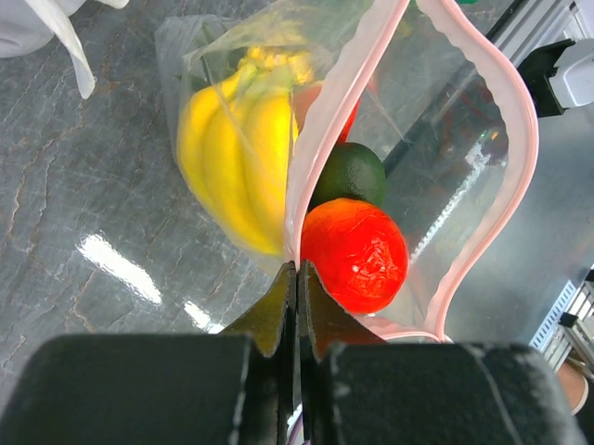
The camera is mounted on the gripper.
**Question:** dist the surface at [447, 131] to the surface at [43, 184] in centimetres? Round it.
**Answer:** approximately 52 cm

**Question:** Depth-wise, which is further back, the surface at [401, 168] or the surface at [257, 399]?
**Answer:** the surface at [401, 168]

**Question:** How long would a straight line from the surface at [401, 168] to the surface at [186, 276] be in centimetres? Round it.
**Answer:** approximately 33 cm

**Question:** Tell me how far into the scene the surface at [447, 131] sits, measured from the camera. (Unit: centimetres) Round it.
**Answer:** approximately 55 cm

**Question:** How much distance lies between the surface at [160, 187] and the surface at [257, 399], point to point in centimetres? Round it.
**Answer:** approximately 39 cm

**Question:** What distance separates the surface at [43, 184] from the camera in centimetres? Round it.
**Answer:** approximately 36 cm

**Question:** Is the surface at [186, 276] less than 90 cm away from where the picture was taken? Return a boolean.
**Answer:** true

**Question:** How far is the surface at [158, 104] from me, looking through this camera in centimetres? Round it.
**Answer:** approximately 39 cm

